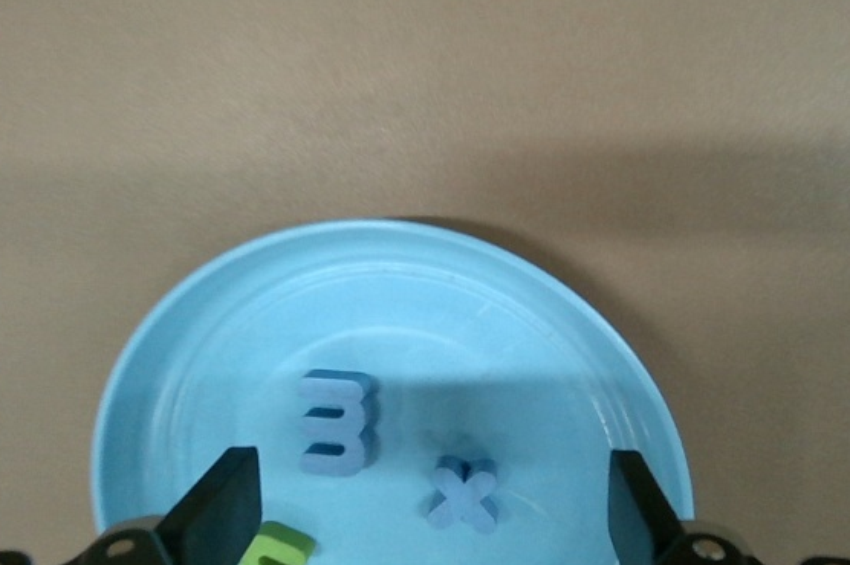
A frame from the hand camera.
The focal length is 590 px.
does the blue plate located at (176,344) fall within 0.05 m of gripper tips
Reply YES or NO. NO.
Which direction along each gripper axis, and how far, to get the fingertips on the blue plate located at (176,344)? Left by 0.090 m / up by 0.030 m / forward by 0.039 m.
